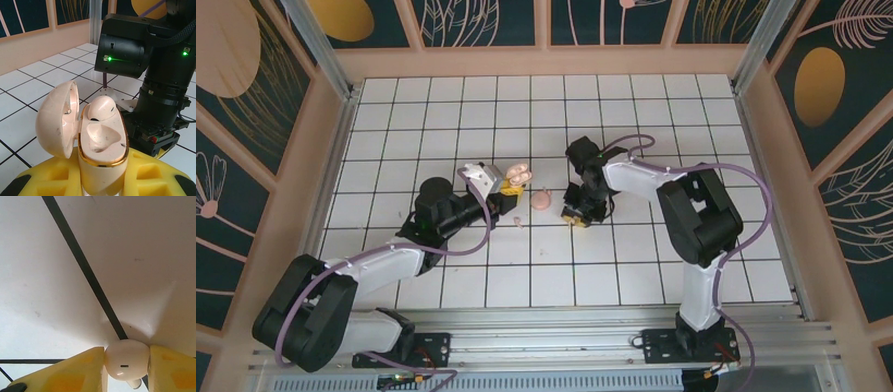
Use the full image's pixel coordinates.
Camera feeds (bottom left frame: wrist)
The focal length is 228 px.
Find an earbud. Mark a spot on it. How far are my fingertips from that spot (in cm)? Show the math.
Where the fingertips would meet: pixel (127, 359), depth ≈ 9.3 cm
Earbud: pixel (126, 360), depth ≈ 8.7 cm
Forward = object depth - fingertip depth = 8.7 - 9.3 = -0.6 cm
Right of the fingertips ≈ 0.0 cm
Down from the fingertips ≈ -0.2 cm
Straight-line distance = sqrt(forward^2 + right^2 + down^2) = sqrt((-0.6)^2 + 0.0^2 + (-0.2)^2) = 0.6 cm
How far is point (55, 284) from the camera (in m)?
0.086
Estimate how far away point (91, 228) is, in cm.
6.8
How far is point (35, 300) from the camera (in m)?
0.095
